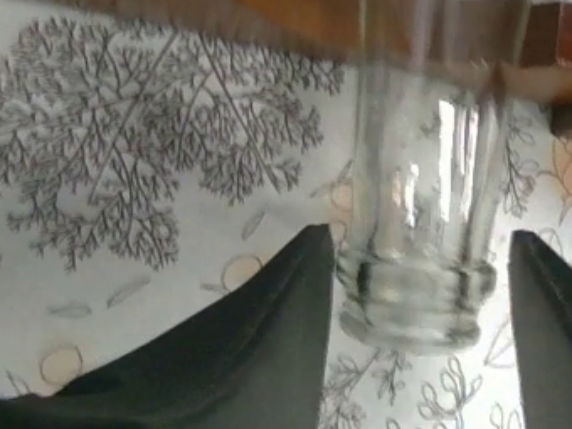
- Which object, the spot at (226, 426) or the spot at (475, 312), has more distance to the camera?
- The spot at (475, 312).
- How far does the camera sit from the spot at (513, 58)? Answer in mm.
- Approximately 164mm.
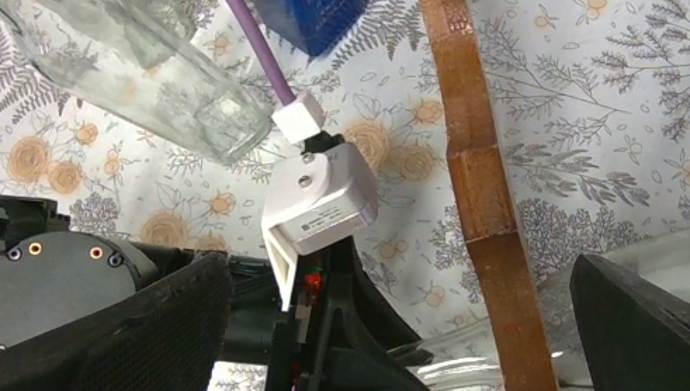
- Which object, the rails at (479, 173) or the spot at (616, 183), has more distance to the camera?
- The spot at (616, 183).
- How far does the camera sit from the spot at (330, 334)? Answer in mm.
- Approximately 303mm.
